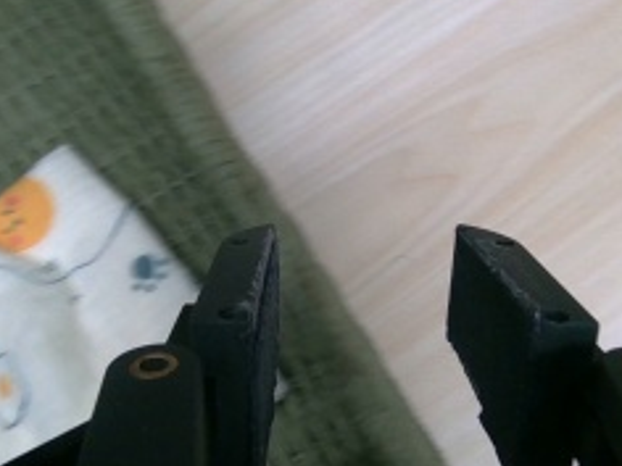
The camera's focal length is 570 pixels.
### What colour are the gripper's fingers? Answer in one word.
Black

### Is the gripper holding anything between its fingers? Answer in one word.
No

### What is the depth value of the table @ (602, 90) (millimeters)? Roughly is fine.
Approx. 248 mm.

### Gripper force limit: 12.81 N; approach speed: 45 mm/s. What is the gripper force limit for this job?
The gripper force limit is 12.81 N.

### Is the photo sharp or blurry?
The photo is rather blurry, especially beyond the gripper.

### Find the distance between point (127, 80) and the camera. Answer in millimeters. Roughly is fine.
Approx. 257 mm.

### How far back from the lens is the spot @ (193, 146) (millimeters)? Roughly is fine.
Approx. 254 mm.

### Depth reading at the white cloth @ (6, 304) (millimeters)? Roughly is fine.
Approx. 235 mm.

